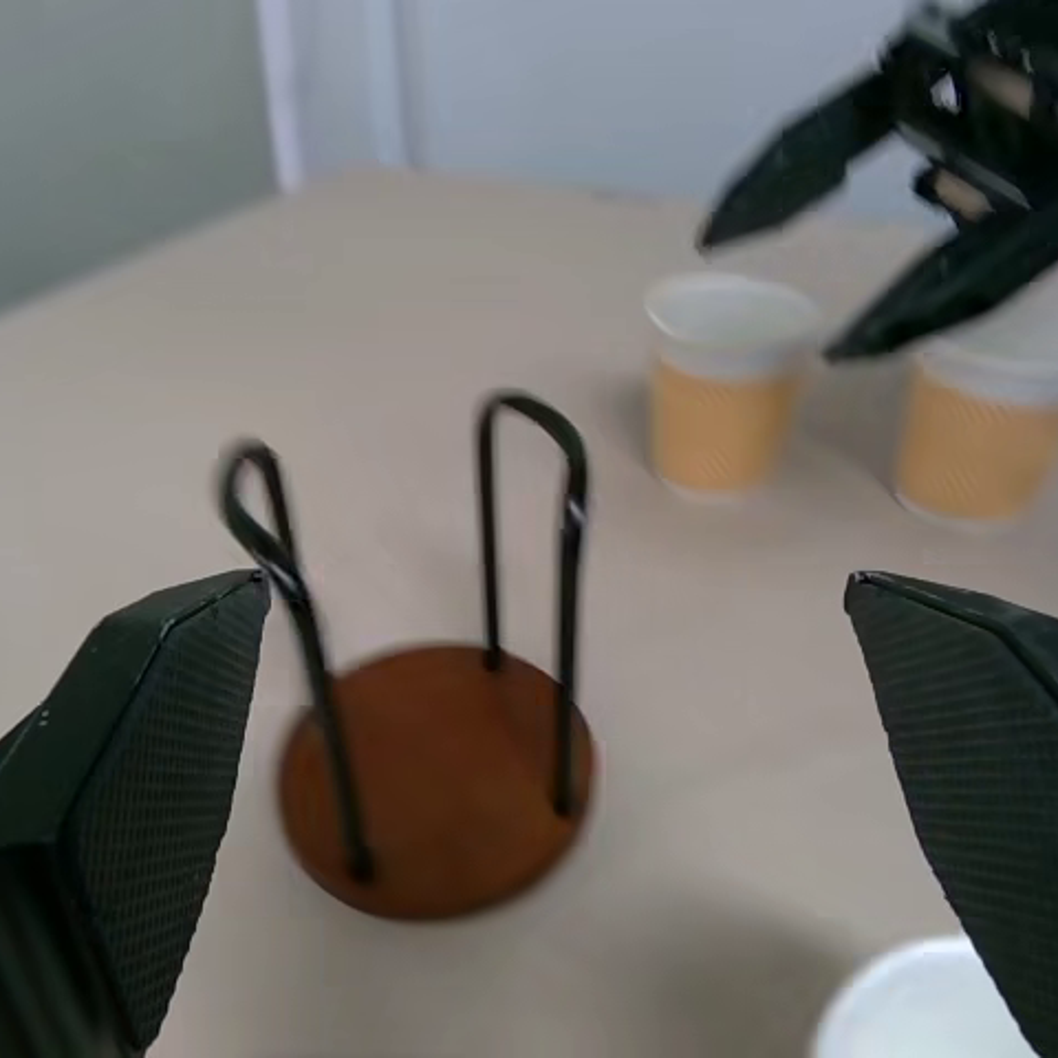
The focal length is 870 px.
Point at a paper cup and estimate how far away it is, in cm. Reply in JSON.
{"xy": [737, 373], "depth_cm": 35.3}
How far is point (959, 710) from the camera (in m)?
0.081
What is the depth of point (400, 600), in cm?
35.0
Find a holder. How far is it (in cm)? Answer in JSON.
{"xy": [477, 721], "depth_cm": 29.0}
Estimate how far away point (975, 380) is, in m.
0.332
